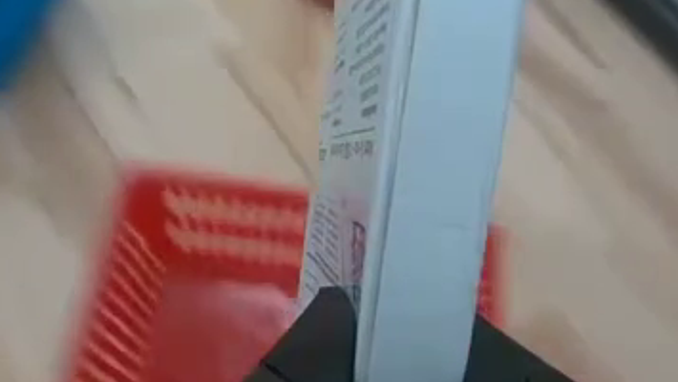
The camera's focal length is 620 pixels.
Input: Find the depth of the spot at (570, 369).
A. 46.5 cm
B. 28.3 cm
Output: B. 28.3 cm
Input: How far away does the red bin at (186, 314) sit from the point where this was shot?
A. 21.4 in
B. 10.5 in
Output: B. 10.5 in
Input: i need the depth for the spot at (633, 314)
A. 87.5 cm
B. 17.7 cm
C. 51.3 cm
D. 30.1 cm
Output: D. 30.1 cm
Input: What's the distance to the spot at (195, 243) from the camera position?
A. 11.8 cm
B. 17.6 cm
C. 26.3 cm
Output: C. 26.3 cm
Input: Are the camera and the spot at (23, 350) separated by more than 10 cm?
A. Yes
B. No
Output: A. Yes
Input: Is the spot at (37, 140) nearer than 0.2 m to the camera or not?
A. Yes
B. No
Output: B. No
